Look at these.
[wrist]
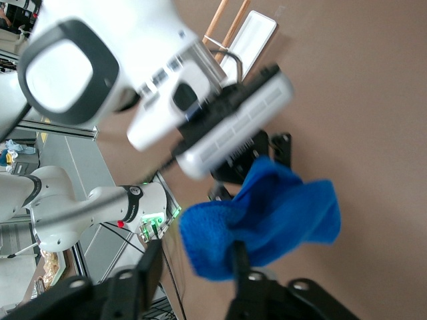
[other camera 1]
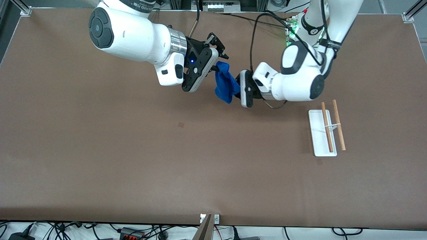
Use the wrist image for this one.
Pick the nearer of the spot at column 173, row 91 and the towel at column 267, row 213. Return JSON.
{"estimate": "towel at column 267, row 213"}
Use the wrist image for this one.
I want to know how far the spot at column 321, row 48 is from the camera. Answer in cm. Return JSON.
{"estimate_cm": 59}
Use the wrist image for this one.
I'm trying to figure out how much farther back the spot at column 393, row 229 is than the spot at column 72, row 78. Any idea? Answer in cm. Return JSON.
{"estimate_cm": 24}
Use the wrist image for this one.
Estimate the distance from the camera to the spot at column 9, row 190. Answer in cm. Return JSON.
{"estimate_cm": 54}
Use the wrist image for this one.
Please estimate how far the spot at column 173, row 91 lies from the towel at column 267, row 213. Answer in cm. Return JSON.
{"estimate_cm": 14}
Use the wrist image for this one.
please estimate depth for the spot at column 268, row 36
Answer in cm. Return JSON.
{"estimate_cm": 68}
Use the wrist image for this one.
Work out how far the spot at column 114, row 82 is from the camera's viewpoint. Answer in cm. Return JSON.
{"estimate_cm": 25}
